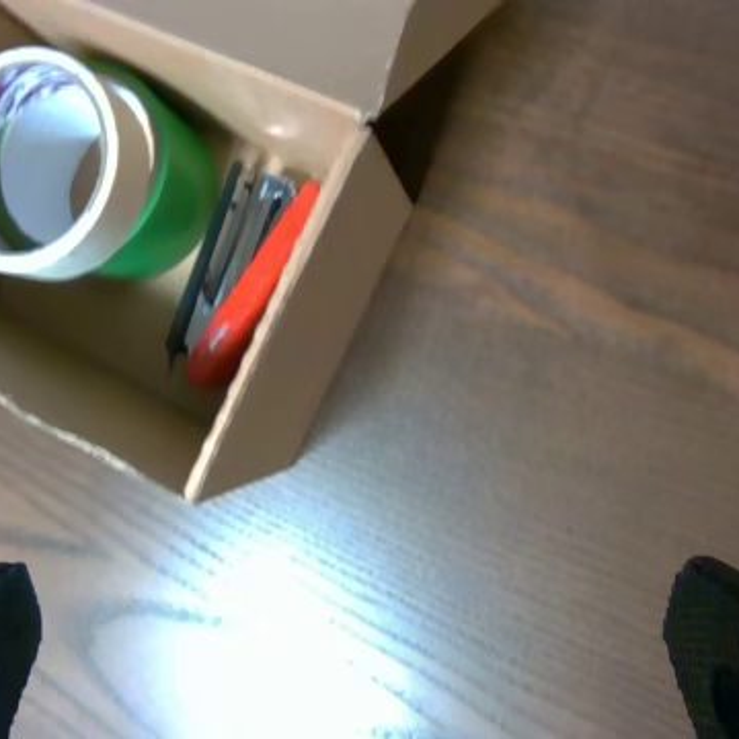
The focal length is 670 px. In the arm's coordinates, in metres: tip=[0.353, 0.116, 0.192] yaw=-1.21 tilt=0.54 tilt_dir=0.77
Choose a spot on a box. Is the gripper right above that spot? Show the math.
Box: at (282, 70)
Where the gripper would land: (456, 474)
Error right in the picture ~ -0.044 m
Error up in the picture ~ 0.134 m
Picture right, in the arm's axes = (cos(yaw), sin(yaw)) = (cos(-1.21), sin(-1.21)) = (0.353, -0.936)
Picture up, in the arm's axes = (-sin(yaw), cos(yaw)) = (0.936, 0.353)
Move = error right * picture right + error up * picture up = -0.044 * (0.353, -0.936) + 0.134 * (0.936, 0.353) = (0.110, 0.088) m
Goal = tip + move = (0.353, 0.116) + (0.110, 0.088) = (0.463, 0.204) m
Length of the move = sqrt(0.110**2 + 0.088**2) = 0.141 m
Lined up (within 0.02 m)? 0.141 >= 0.02, so no
